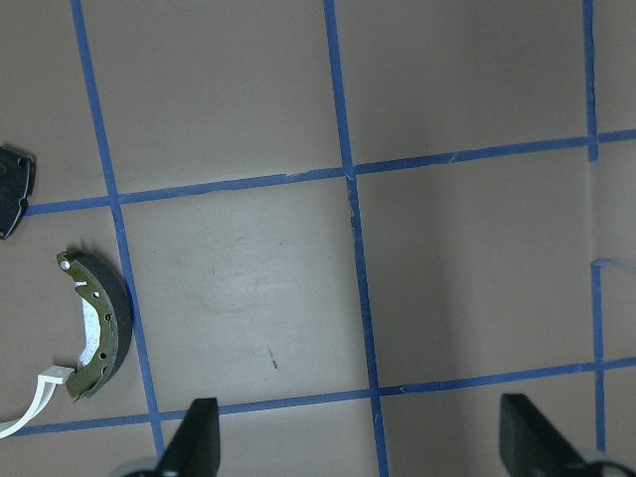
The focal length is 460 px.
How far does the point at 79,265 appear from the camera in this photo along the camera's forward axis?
0.451 m

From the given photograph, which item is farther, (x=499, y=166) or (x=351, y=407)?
(x=351, y=407)

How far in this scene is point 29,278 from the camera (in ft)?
1.576

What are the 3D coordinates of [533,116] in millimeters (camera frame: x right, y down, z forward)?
(208, -121, 452)

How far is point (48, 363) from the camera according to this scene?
0.494m

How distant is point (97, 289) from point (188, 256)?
9.2 centimetres

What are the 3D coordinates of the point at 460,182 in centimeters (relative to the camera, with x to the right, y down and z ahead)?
(14.0, -5.8, 46.2)

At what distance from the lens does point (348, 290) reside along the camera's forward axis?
480 millimetres

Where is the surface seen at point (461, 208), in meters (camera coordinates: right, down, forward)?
(0.142, -0.033, 0.466)

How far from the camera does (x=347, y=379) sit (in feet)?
1.624

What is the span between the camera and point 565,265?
0.475 m

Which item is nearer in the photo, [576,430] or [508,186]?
[508,186]

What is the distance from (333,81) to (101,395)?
41.1 cm

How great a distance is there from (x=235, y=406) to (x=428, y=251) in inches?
10.49

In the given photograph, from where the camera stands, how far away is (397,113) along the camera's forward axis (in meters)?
0.453

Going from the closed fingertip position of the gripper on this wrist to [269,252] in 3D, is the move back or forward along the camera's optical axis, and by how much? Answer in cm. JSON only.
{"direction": "forward", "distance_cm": 31.5}

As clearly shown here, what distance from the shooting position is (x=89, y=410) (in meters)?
0.502

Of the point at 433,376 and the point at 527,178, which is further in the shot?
the point at 433,376

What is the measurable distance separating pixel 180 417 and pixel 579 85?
21.05 inches

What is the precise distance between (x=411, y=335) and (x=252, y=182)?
9.05 inches

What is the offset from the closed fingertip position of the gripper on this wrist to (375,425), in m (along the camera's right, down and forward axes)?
(0.047, 0.145, 0.343)

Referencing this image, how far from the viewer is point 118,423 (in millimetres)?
504

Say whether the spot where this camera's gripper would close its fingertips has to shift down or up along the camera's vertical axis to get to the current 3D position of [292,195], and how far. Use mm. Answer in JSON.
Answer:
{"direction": "up", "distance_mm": 103}

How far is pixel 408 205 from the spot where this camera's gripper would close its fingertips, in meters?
0.329

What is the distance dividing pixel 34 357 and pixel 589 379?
597mm
